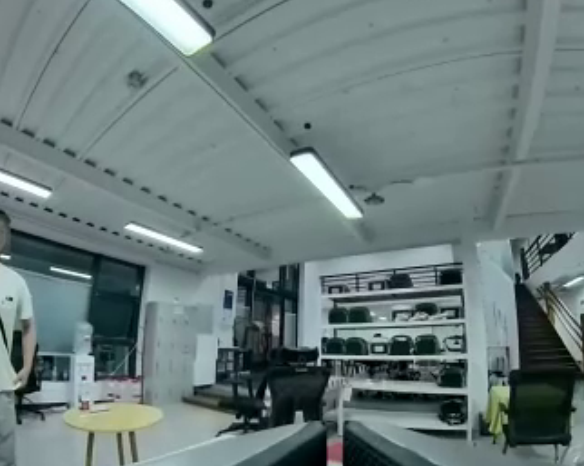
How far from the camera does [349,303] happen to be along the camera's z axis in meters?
4.11

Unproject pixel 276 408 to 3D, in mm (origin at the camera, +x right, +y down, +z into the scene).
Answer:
(-162, 1421, 1953)

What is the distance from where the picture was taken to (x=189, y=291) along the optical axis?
5.43 meters

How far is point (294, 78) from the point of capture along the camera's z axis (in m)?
1.88

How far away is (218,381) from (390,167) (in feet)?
17.11

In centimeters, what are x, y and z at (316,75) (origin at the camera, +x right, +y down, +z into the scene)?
(14.4, -110.5, 184.0)

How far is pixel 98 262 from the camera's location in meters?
4.45

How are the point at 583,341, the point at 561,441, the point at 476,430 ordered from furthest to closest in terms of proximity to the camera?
1. the point at 583,341
2. the point at 476,430
3. the point at 561,441

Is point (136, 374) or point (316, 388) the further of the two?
point (136, 374)

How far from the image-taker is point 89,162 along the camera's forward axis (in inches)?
107.47

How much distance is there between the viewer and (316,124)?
2278 millimetres

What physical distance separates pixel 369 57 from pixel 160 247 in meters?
4.68

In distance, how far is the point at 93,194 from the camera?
3.39 m

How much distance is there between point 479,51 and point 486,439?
3.78 metres

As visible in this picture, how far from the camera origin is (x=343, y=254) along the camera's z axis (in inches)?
176.43

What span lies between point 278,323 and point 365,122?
4714mm

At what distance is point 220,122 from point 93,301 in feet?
12.95

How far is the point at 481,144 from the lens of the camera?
2.18 metres

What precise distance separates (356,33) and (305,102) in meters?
0.65

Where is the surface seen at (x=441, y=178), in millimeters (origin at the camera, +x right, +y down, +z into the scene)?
(1478, -596, 2536)

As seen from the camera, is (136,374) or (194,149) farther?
(136,374)

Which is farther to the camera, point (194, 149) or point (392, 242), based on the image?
point (392, 242)

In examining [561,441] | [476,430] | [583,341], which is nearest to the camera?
[561,441]
